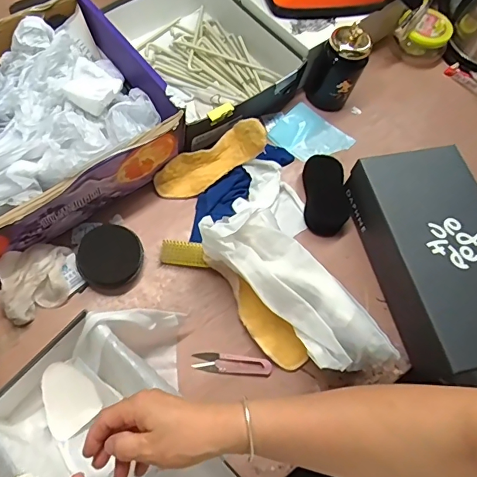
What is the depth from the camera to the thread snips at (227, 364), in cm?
58.6
